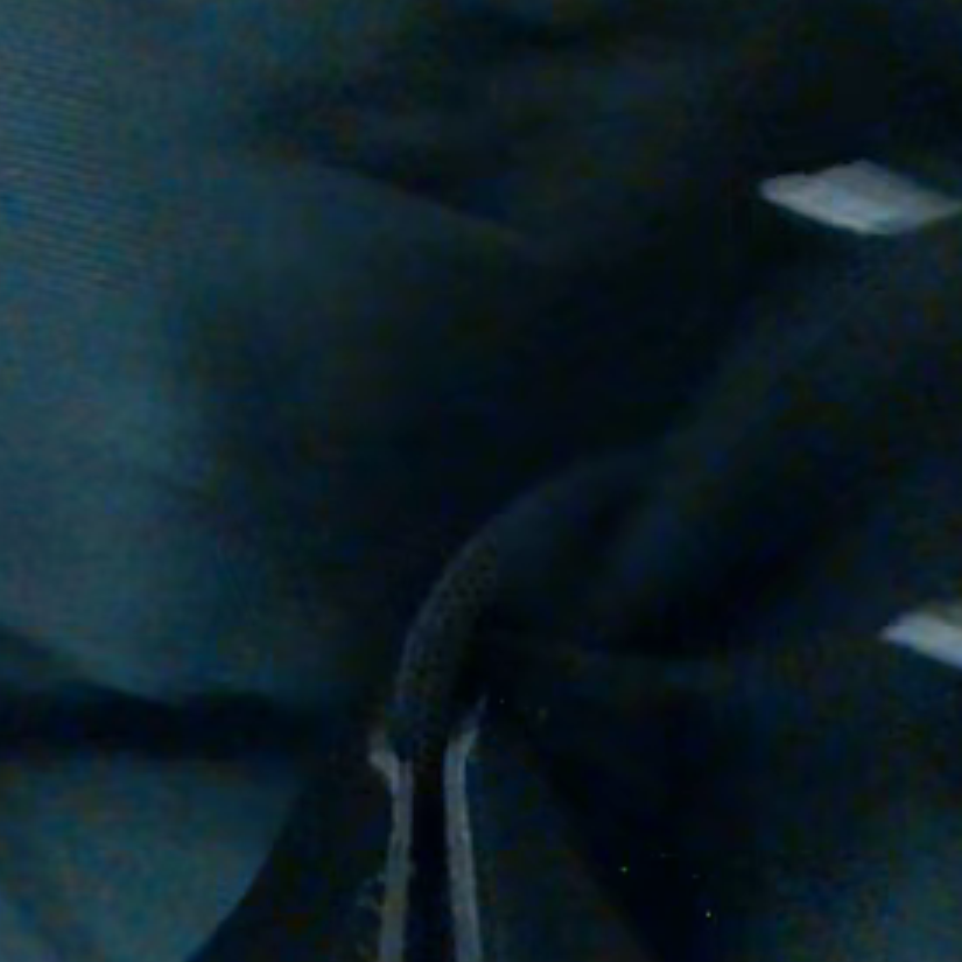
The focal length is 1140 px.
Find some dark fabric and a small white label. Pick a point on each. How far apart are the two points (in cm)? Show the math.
Dark fabric: pixel (173, 222), depth ≈ 13.8 cm
Small white label: pixel (865, 201), depth ≈ 12.3 cm
Offset in the image plane ≈ 7.8 cm
Depth offset = 13.8 − 12.3 = 1.5 cm
Straight-line distance = √(offset in the image plane² + depth offset²) = √(7.8² + 1.5²) = 7.9 cm
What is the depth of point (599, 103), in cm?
12.7
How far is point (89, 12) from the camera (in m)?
0.144
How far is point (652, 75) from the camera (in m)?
0.126
